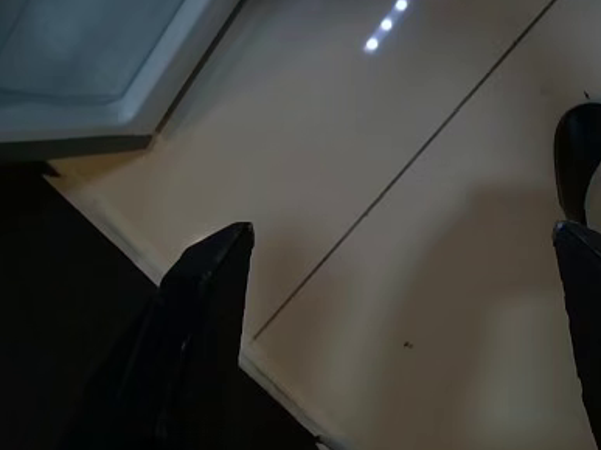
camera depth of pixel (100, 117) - 0.58 m
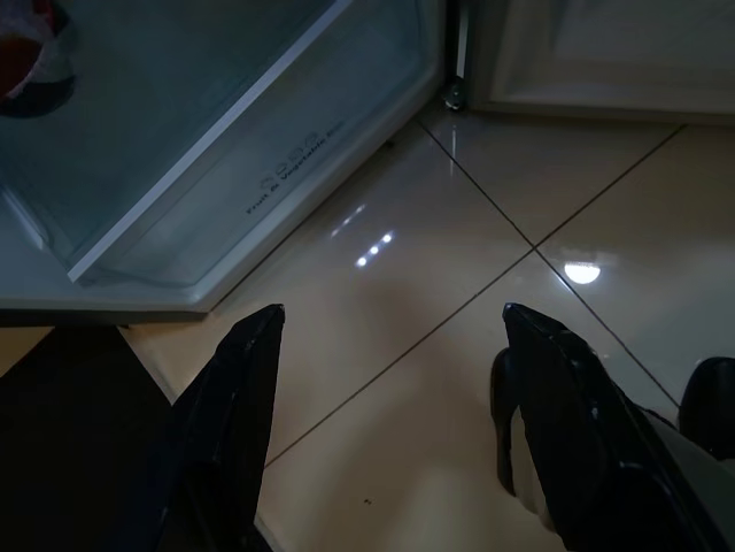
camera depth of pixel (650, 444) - 0.07 m
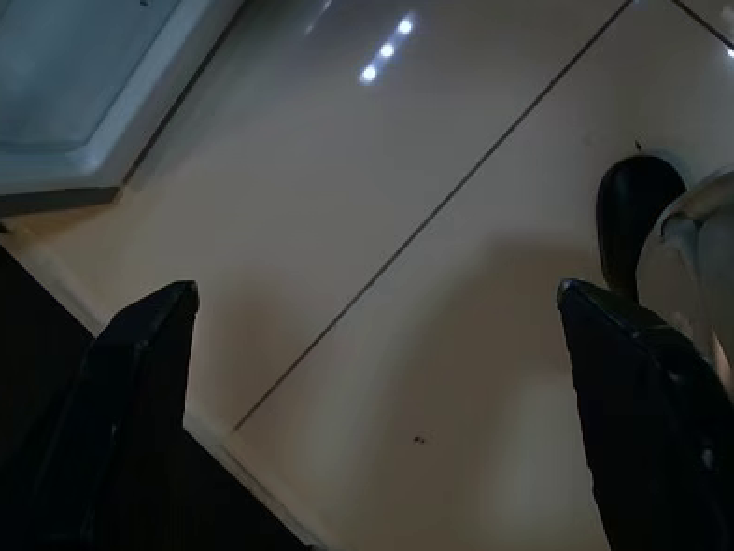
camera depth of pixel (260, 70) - 0.61 m
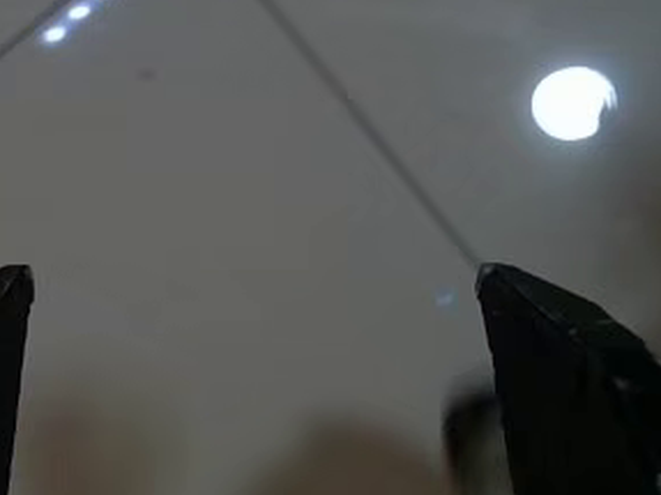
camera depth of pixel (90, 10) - 0.61 m
